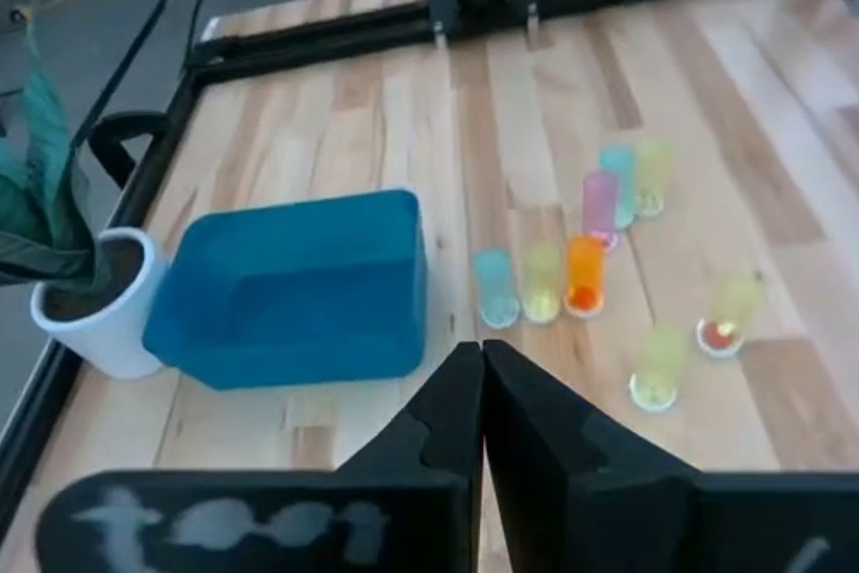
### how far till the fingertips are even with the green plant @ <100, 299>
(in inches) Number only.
10.5

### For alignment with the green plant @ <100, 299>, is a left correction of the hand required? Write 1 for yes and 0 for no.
1

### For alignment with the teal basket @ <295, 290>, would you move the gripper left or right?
left

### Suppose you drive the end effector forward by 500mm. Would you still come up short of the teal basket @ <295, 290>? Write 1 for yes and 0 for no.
0

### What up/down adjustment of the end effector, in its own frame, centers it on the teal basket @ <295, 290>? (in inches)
down by 4.5

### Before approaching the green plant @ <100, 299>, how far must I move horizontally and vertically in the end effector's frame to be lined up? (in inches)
left by 9.9, down by 3.9

